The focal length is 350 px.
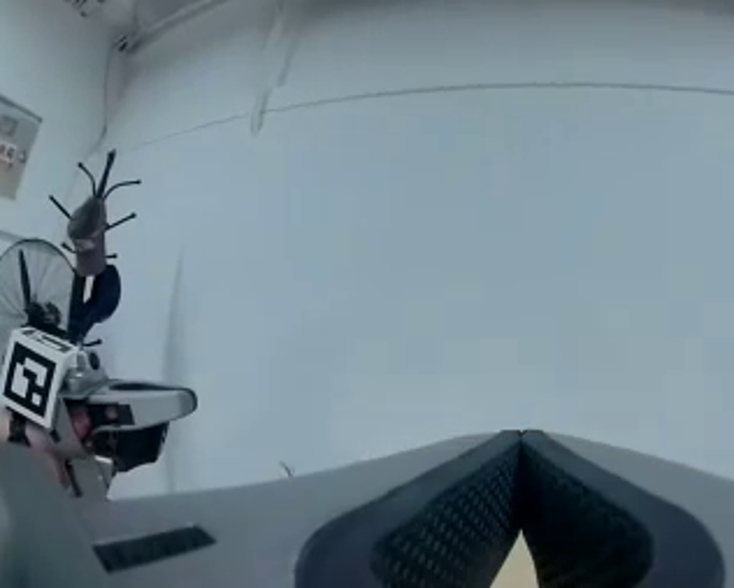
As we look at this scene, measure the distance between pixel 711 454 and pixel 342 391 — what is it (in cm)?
126.0

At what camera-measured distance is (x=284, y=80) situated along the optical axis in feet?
5.514

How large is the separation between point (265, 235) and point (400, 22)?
3.773 ft

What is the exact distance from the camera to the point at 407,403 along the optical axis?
1.172m

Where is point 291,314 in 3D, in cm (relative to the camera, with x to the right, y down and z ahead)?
(-28.6, 7.9, 142.4)

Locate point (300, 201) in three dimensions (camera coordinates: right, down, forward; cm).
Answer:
(-27.8, -36.8, 148.2)

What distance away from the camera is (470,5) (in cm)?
128.6

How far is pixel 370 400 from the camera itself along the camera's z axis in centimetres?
123.4

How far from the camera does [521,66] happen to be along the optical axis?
112.8 centimetres

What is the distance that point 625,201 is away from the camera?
898mm

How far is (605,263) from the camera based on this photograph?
0.917 m

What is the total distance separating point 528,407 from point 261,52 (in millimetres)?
2172

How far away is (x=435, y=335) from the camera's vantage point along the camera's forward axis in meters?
1.151

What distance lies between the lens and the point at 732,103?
70.7 cm

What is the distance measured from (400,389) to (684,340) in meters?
0.945

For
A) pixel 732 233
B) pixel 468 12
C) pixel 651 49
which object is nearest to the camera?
pixel 732 233

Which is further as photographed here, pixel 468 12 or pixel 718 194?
pixel 468 12

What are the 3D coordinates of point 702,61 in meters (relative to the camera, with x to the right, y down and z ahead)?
(1.236, -0.958, 0.770)

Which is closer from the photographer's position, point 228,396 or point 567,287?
point 567,287

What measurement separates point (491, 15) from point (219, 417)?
2.084m

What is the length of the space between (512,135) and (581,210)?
0.383m

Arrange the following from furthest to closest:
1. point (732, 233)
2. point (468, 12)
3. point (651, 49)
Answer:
point (468, 12), point (651, 49), point (732, 233)
